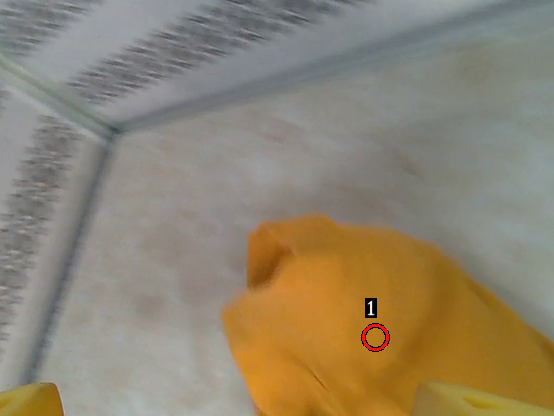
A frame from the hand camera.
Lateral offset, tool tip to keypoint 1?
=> Around 8.2 centimetres right.
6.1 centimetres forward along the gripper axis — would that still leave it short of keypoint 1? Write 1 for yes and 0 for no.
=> 1
